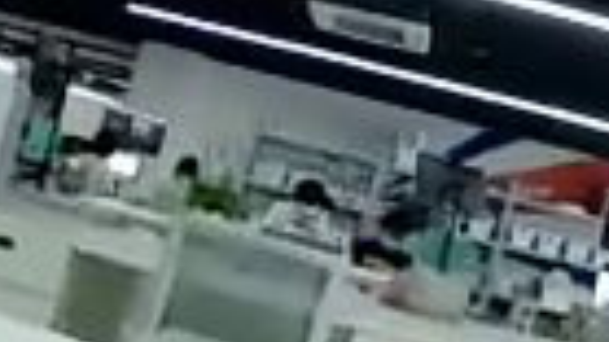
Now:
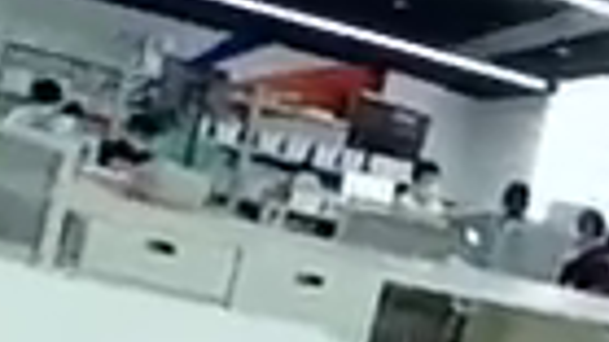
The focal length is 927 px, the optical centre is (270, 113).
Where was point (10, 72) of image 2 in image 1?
[262, 165]
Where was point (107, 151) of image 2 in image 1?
[360, 248]
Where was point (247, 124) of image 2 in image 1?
[500, 220]
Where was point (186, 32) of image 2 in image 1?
[439, 127]
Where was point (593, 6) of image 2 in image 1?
out of view
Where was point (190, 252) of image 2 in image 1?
out of view
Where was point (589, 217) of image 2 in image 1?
out of view
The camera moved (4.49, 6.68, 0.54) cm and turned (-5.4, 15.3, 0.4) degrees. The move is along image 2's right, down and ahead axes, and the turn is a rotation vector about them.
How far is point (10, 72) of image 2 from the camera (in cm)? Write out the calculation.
Same point in image 1: (262, 165)
Lens distortion: too large to triangulate
Estimated depth: about 489.3 cm
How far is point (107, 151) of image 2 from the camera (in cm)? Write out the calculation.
Same point in image 1: (360, 248)
Lens distortion: small
Corrected for the turn = (360, 248) rotated by (5.4, -15.3, -0.4) degrees = (111, 160)
Shift in y = 160 - 151 = 9 px, too small to triangulate
Estimated depth: about 491.0 cm
